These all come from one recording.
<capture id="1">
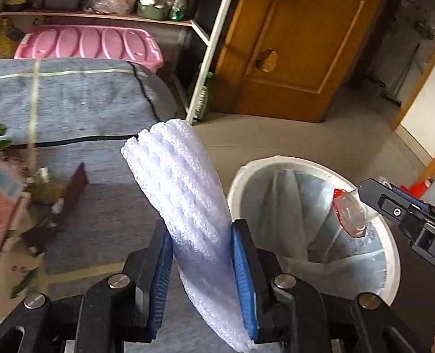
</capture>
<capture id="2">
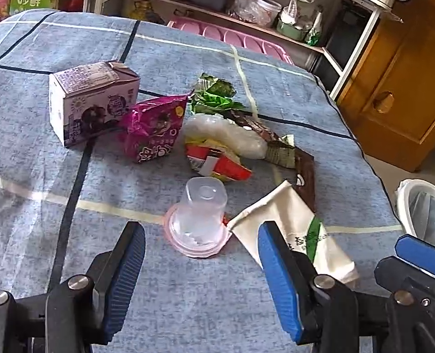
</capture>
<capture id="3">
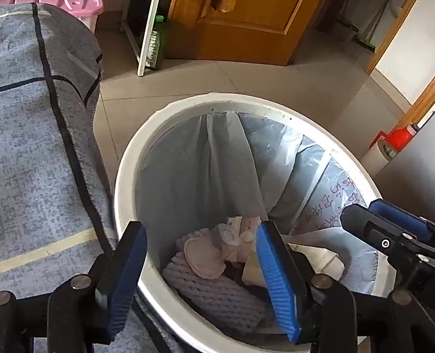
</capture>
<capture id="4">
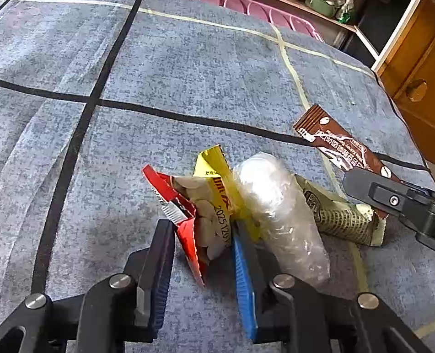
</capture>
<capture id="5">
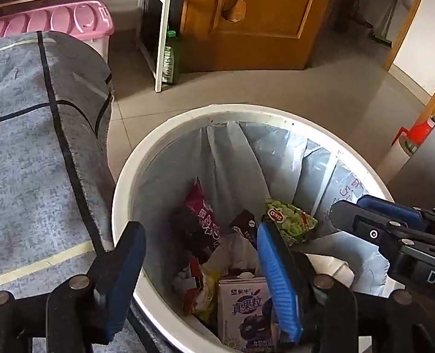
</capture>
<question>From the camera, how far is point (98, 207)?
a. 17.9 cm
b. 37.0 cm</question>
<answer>a. 17.9 cm</answer>
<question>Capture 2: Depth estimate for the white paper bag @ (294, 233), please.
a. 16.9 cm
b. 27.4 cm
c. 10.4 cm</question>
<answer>a. 16.9 cm</answer>
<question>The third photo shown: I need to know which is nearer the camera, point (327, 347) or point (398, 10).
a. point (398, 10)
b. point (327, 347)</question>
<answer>b. point (327, 347)</answer>
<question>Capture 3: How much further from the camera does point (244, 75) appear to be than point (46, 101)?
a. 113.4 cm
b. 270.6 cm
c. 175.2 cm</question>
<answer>a. 113.4 cm</answer>
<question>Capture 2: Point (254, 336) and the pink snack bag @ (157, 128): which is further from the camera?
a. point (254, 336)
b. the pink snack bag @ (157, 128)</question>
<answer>b. the pink snack bag @ (157, 128)</answer>
